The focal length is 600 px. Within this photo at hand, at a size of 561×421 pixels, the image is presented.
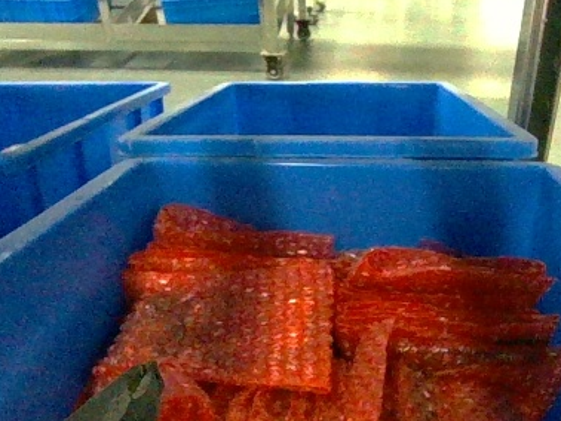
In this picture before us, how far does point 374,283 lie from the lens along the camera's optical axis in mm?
396

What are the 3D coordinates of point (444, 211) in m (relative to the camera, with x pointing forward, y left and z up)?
(0.484, -0.136, -0.001)

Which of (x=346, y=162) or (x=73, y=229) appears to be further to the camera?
(x=346, y=162)

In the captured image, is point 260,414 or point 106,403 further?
point 260,414

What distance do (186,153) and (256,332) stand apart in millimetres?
199

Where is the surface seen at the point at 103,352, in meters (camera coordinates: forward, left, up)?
(0.404, 0.117, -0.095)

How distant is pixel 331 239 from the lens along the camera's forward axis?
459 mm

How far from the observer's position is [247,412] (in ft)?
1.004

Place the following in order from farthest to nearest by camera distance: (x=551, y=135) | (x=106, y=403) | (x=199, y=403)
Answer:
(x=551, y=135)
(x=199, y=403)
(x=106, y=403)

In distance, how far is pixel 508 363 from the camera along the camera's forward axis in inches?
14.12

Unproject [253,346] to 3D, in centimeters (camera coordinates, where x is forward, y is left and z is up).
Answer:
(35.3, 1.6, -8.1)

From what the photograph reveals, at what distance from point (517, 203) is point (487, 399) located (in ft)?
0.621

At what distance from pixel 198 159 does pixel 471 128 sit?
0.333 m

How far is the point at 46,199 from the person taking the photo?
1.939 ft

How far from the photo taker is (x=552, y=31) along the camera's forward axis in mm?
690

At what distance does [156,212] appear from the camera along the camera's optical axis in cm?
50.8

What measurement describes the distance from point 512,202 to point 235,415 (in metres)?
0.298

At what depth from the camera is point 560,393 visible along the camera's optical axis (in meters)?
0.356

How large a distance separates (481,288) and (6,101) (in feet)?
2.776

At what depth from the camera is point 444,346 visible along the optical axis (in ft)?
1.211

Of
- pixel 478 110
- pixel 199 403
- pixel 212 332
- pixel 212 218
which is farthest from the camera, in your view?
pixel 478 110

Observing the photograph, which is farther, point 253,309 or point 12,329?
point 253,309

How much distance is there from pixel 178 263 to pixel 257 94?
0.547m
